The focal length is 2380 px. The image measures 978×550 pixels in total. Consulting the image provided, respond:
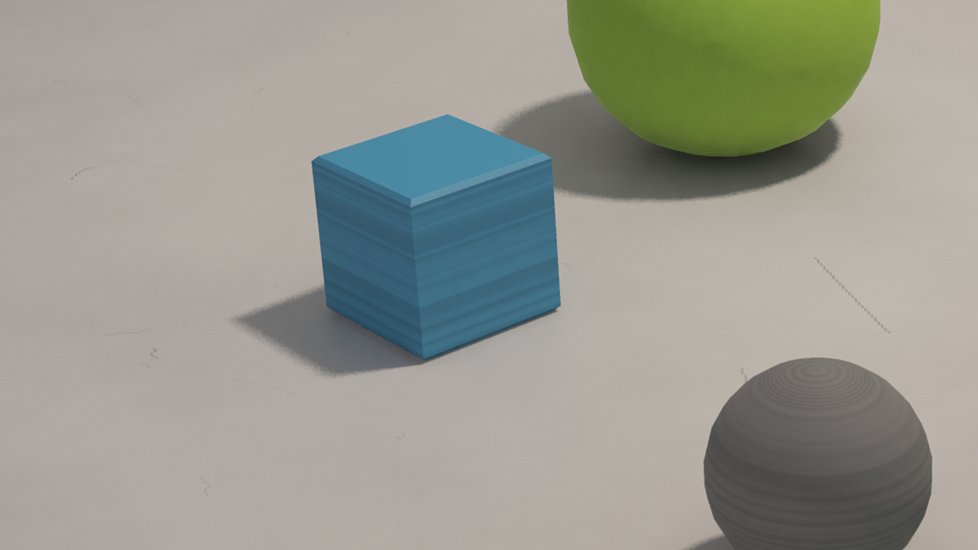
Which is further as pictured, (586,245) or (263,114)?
(263,114)

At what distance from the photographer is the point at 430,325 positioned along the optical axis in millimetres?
539

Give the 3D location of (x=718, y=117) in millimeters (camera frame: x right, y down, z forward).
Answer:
(59, -40, 612)

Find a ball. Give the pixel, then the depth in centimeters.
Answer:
(817, 461), 42.1 centimeters

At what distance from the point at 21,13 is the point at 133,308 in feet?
0.84

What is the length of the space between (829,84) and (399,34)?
0.614 ft

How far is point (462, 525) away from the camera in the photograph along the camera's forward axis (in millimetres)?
474

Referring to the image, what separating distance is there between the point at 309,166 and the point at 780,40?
0.14m

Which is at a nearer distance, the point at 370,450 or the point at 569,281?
the point at 370,450

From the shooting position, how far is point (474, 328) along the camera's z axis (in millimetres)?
547

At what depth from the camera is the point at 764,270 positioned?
0.57 meters

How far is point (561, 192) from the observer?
2.065 feet

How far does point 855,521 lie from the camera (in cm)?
42.3

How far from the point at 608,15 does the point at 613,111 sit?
3.1 centimetres

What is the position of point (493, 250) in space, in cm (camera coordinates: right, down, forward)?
(0.1, -0.6, 54.4)

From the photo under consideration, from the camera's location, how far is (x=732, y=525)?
1.421 feet

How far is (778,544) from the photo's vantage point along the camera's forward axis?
42.7cm

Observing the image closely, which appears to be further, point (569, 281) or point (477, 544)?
point (569, 281)
